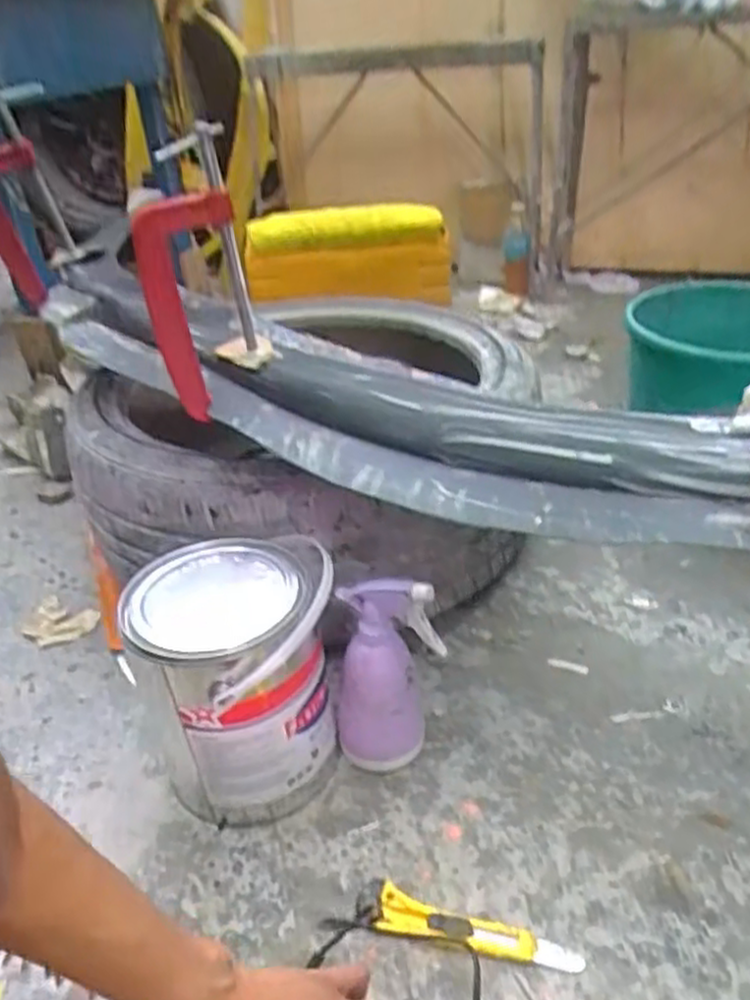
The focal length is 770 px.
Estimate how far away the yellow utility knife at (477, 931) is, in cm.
60.5
